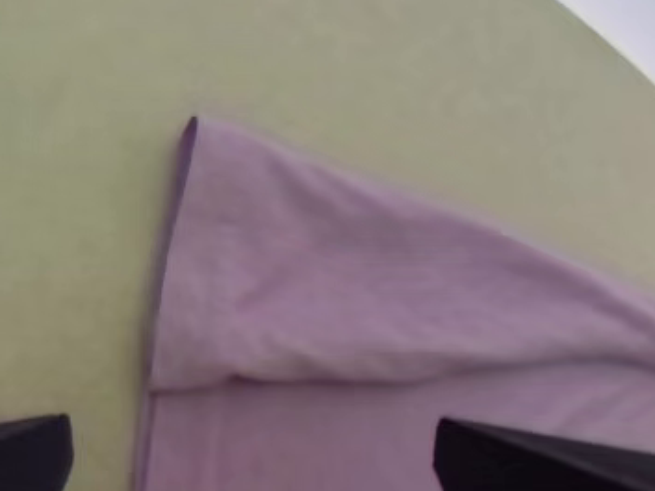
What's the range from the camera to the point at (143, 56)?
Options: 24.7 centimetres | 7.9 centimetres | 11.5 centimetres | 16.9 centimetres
24.7 centimetres
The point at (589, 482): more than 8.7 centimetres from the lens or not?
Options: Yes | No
No
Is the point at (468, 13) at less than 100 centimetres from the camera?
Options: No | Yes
Yes
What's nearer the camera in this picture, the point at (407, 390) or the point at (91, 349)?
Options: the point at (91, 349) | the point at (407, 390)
the point at (91, 349)
